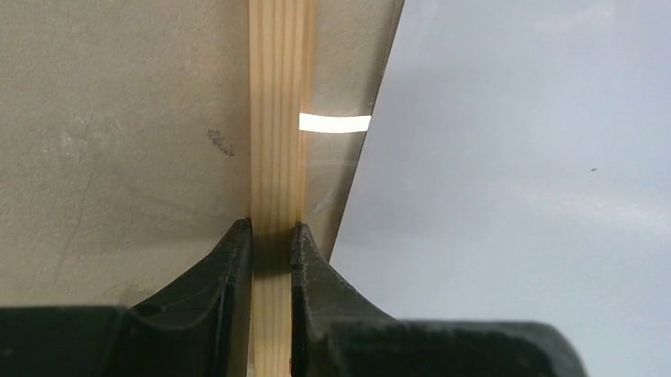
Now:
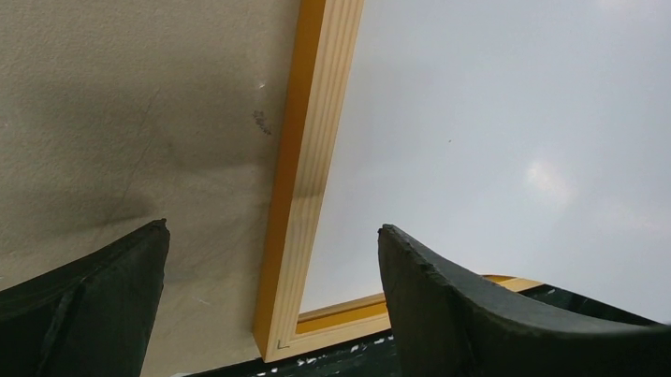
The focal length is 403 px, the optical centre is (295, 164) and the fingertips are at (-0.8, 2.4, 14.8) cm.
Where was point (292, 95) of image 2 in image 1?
[248, 111]
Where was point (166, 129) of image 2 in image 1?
[109, 153]
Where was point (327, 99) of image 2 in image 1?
[275, 119]
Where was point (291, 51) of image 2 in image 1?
[241, 59]
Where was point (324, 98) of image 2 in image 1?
[271, 118]
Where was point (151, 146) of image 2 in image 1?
[97, 171]
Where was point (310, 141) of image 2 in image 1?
[262, 170]
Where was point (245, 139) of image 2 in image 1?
[203, 162]
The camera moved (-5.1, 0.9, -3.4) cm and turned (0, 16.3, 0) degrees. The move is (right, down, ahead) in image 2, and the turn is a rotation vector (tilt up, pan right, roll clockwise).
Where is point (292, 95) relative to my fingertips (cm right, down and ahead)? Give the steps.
In image 1: (248, 111)
Lens distortion: small
Corrected for the turn = (248, 111) rotated by (0, -16.3, 0) degrees = (124, 107)
Parallax in x = 124 - 292 = -168 px
Pixels from centre = 124 - 295 = -171 px
Depth = (focal length * move right - pixels from centre * move ahead) / parallax = (403 * (-5.1) - (-171) * (-3.4)) / (-168) = (-2055.3 - 581.4) / (-168) = -2636.7 / (-168) = 15.7 cm
Right of the camera = (x - centre x) * depth / focal length = (292 - 295) * 15.7 / 403 = -0.1 cm
Down from the camera = (y - centre y) * depth / focal length = (95 - 164) * 15.7 / 403 = -2.7 cm
Offset = (right, down, depth) - fingertips = (-0.1, -2.7, 15.7) - (-0.8, 2.4, 14.8) = (0.7, -5.1, 0.9) cm
Between the fingers? no
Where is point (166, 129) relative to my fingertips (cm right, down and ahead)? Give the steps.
In image 1: (109, 153)
Lens distortion: small
Corrected for the turn = (109, 153) rotated by (0, -16.3, 0) degrees = (-56, 151)
Parallax in x = -56 - 166 = -222 px
Pixels from centre = -56 - 295 = -351 px
Depth = (focal length * move right - pixels from centre * move ahead) / parallax = (403 * (-5.1) - (-351) * (-3.4)) / (-222) = (-2055.3 - 1193.4) / (-222) = -3248.7 / (-222) = 14.6 cm
Right of the camera = (x - centre x) * depth / focal length = (166 - 295) * 14.6 / 403 = -4.7 cm
Down from the camera = (y - centre y) * depth / focal length = (129 - 164) * 14.6 / 403 = -1.3 cm
Offset = (right, down, depth) - fingertips = (-4.7, -1.3, 14.6) - (-0.8, 2.4, 14.8) = (-3.9, -3.7, -0.2) cm
Between the fingers? no
